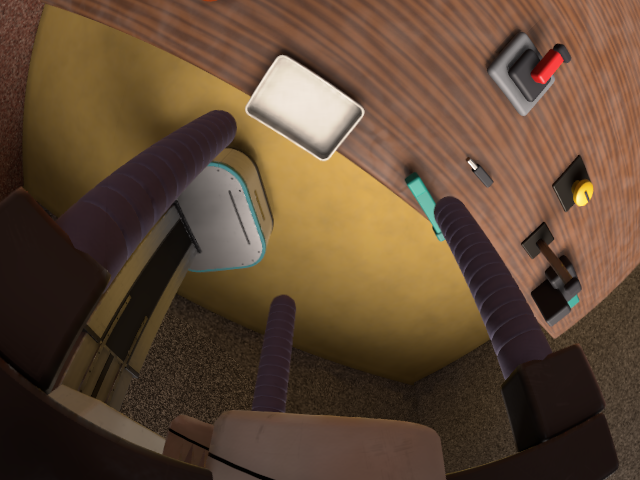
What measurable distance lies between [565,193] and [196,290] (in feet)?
6.15

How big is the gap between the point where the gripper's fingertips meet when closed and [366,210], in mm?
1156

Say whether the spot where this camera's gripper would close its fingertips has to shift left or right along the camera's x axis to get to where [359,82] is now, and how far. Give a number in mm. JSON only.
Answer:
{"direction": "right", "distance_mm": 51}

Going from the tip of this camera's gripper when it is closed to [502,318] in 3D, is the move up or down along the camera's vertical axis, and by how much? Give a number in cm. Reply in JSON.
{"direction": "down", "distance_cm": 3.5}

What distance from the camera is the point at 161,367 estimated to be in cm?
129.2

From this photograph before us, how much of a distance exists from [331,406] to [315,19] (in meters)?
2.17

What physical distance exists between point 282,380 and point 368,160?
1.046 feet

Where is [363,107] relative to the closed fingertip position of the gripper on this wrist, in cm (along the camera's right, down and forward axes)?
(5.7, -16.3, 18.6)

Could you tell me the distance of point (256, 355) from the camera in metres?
1.76

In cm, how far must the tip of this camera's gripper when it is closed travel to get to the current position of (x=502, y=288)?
9.3

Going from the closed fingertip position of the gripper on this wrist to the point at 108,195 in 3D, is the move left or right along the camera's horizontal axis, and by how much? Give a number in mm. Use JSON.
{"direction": "left", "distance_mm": 41}

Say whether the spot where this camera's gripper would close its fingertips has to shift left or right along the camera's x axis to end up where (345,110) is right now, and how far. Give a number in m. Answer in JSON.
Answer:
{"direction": "right", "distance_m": 0.034}

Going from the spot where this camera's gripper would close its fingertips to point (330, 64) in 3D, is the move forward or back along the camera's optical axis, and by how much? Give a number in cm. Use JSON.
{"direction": "forward", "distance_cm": 15.3}

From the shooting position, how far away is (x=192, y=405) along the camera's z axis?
4.108 ft

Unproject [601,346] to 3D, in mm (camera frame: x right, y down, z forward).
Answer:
(1924, 728, 1045)

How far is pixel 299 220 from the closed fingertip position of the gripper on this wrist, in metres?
1.18

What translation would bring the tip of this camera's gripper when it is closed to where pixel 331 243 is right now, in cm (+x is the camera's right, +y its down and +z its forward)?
(5.9, 2.9, 125.1)

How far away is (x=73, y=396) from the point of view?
0.32 meters

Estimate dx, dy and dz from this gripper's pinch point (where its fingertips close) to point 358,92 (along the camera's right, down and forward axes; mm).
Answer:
(50, -179, 174)

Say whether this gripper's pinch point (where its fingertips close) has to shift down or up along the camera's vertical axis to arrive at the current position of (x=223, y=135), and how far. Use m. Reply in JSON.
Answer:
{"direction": "up", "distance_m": 0.028}
